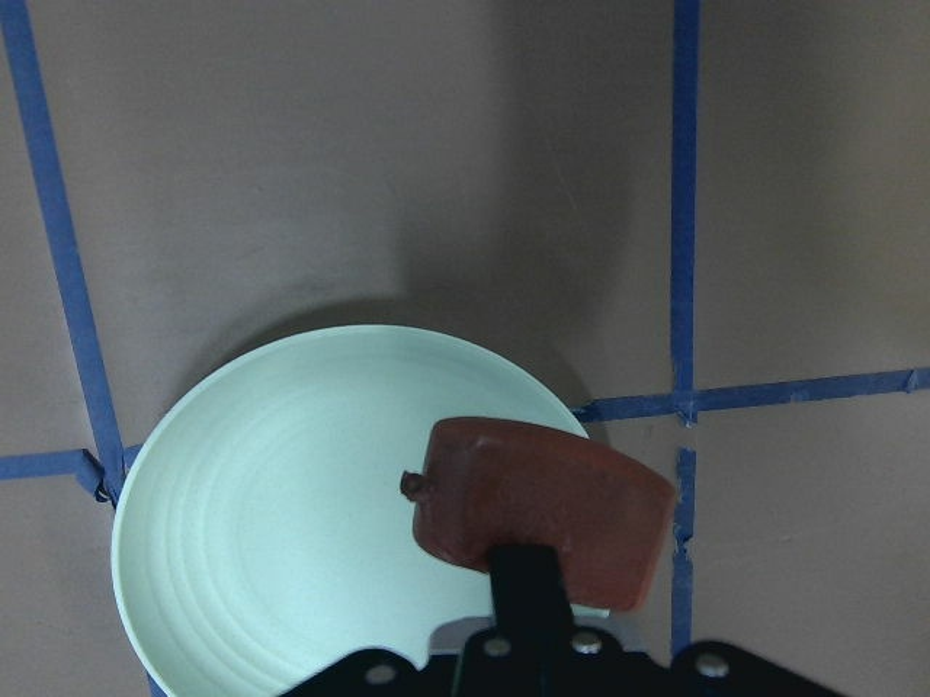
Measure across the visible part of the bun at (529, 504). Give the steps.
Physical size ≈ 6.2 cm
Edges: (423, 470), (662, 547)
Size in pixels = √((662 - 423)² + (547 - 470)²) = 251 px
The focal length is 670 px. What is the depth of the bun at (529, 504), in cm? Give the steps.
Depth = focal length × physical size / size in pixels = 670 × 6.2 / 251 = 16.5 cm
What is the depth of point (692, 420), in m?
0.298
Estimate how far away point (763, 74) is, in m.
0.265
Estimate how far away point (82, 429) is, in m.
0.272
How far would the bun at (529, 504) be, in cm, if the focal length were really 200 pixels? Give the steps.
Depth = focal length × physical size / size in pixels = 200 × 6.2 / 251 = 4.9 cm
